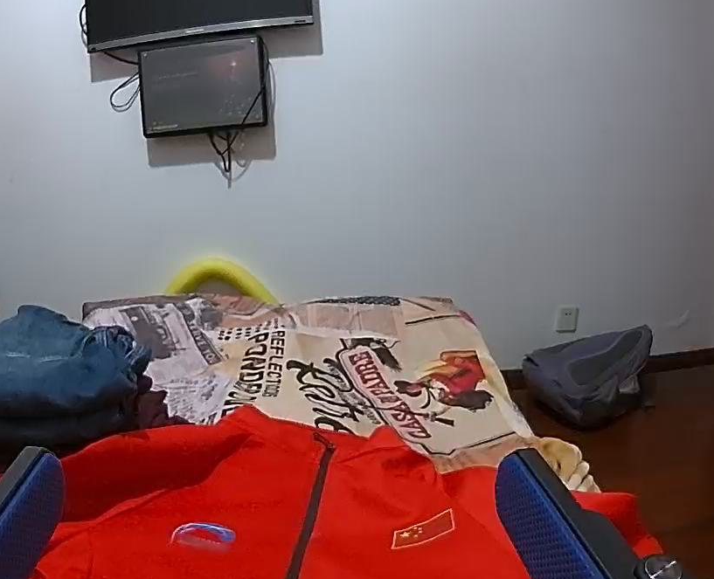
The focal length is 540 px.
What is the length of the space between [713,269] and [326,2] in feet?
5.848

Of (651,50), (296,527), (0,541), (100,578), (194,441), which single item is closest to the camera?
(0,541)

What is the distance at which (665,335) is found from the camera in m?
1.930

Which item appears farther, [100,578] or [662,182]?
[662,182]

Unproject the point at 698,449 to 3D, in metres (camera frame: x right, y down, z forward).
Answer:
(1.098, 0.479, 1.400)

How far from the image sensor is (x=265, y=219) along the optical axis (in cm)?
168.1

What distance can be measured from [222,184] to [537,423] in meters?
1.256

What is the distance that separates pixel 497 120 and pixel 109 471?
5.105ft

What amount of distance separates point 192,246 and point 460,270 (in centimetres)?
88.5

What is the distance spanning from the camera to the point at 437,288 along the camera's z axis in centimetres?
179.4

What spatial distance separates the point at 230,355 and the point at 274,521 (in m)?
0.451

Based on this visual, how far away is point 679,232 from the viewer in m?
1.819

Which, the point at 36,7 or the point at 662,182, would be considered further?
the point at 662,182

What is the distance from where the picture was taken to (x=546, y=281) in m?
1.821

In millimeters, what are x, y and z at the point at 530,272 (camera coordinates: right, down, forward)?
(606, -62, 1807)

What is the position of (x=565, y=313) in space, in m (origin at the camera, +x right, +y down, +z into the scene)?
(0.764, 0.083, 1.862)

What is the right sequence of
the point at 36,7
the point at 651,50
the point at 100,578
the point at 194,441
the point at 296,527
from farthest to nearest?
the point at 651,50 → the point at 36,7 → the point at 194,441 → the point at 296,527 → the point at 100,578

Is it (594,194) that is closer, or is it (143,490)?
(143,490)

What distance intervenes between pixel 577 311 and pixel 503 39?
97.4 centimetres

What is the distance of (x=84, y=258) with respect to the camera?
165.4 cm

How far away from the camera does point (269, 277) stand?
5.691ft

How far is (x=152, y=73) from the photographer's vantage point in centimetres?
145.0

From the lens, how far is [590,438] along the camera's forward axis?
151.9 cm
